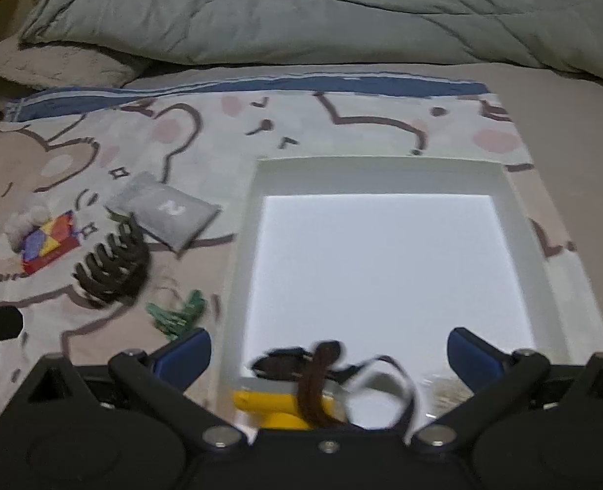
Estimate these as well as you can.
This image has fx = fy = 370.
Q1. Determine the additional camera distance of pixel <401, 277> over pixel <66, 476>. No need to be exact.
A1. 293 millimeters

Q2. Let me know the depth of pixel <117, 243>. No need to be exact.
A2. 332 millimeters

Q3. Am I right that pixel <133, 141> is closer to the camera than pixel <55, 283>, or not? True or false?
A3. False

